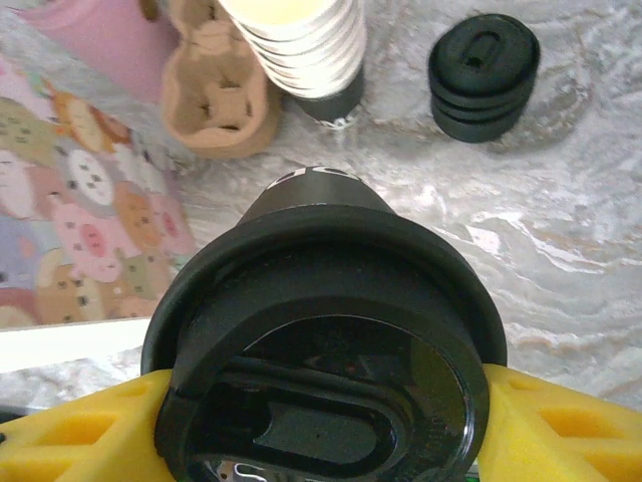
Which of the two, the pulp cup carrier at x=213, y=95 or pixel x=305, y=408, is further from the camera?
=> The pulp cup carrier at x=213, y=95.
how much further is pixel x=143, y=275 than pixel x=90, y=323 from the cam
=> 7.6 centimetres.
What's the camera depth reading for pixel x=558, y=23?
=> 38.1 centimetres.
Guess how far pixel x=226, y=67 is from the lens.
=> 38.6 centimetres.
What distance separates pixel x=400, y=398 from the camera?
=> 8.2 centimetres.
